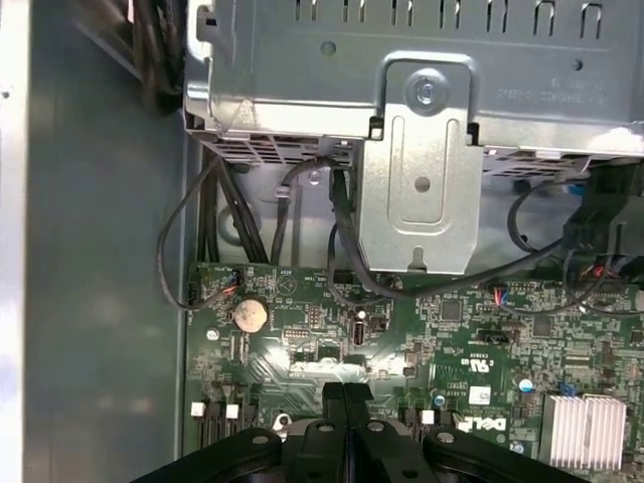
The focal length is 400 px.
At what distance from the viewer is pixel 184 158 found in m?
0.232

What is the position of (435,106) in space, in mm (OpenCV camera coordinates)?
(46, -57, 159)

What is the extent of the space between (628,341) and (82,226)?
306 millimetres

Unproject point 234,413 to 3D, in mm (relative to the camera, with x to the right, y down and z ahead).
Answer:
(-50, 97, 232)

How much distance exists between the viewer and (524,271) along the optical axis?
10.12 inches

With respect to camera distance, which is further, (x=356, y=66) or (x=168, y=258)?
(x=168, y=258)

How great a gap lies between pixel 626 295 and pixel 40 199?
12.08 inches

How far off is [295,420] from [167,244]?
0.134m

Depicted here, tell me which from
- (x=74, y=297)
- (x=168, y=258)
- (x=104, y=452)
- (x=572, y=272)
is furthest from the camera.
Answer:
(x=572, y=272)

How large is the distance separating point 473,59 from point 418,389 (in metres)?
0.189

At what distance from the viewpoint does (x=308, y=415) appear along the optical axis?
25.1 cm

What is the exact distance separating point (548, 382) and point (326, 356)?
14.2 centimetres

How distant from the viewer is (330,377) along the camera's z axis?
249 millimetres

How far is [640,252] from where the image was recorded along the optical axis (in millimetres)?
170

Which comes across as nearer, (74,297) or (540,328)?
(74,297)

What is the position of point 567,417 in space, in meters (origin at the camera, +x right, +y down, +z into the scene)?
(0.151, 0.104, 0.242)

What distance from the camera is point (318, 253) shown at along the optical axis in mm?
259

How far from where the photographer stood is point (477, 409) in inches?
9.89

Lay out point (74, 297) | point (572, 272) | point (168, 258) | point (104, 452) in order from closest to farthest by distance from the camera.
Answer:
1. point (74, 297)
2. point (104, 452)
3. point (168, 258)
4. point (572, 272)

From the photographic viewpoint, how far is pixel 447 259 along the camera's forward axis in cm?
16.3

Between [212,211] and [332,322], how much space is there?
0.342 ft

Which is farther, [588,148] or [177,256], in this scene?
[177,256]

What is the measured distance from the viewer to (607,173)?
0.607 feet
